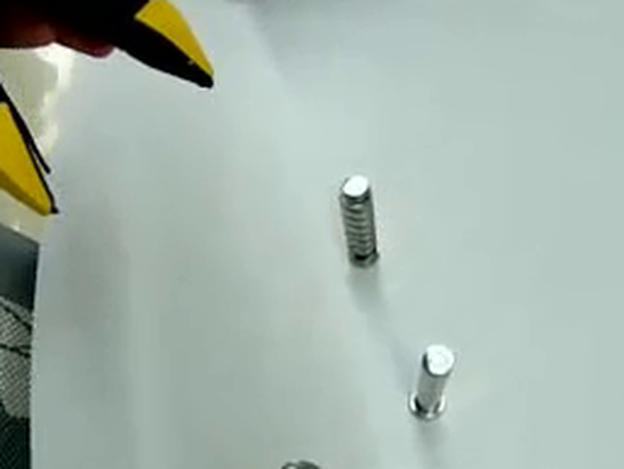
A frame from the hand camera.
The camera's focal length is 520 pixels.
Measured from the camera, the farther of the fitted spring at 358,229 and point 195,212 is point 195,212.
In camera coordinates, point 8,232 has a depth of 30.4 centimetres.
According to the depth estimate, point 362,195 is 22.3 centimetres from the camera.
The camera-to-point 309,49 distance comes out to 38.9 centimetres.
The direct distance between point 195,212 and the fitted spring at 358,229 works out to 11.4 centimetres.
